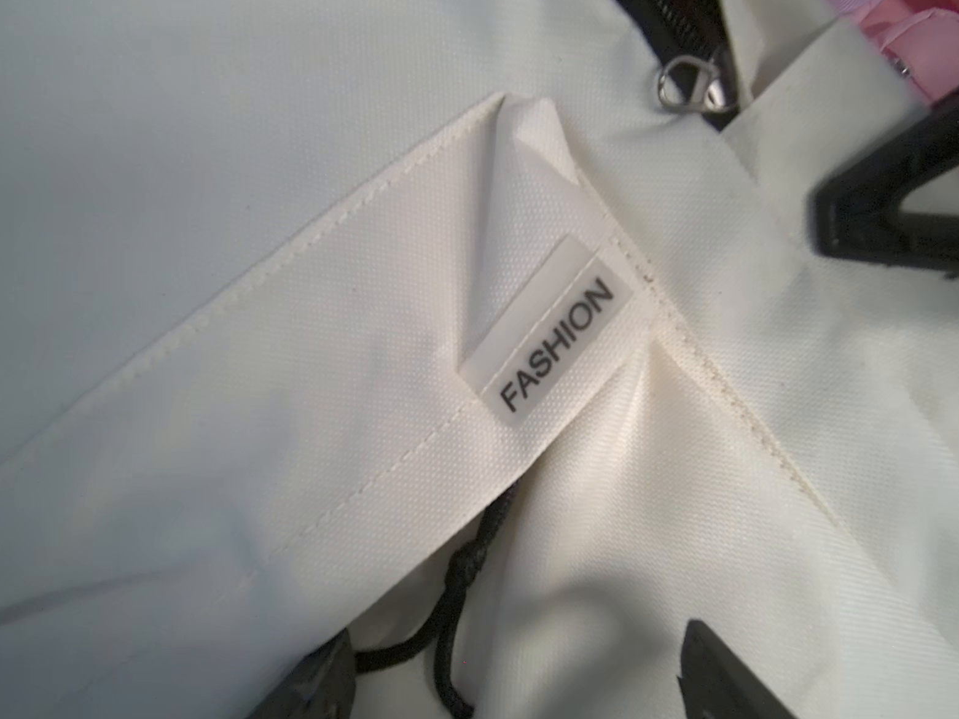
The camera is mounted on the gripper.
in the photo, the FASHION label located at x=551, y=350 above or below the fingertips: above
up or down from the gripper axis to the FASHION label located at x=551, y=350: up
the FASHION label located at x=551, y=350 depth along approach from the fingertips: 0.8 in
